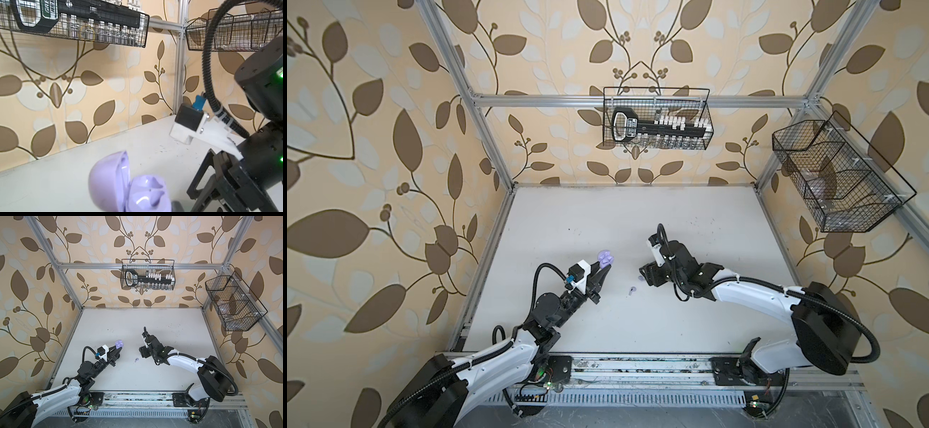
The z-distance from the camera to point 10,59 is 49 centimeters.
Going straight from point 10,59 to point 169,68 covers 64 centimeters.
From where the picture was taken, point 169,68 is about 90 centimeters away.
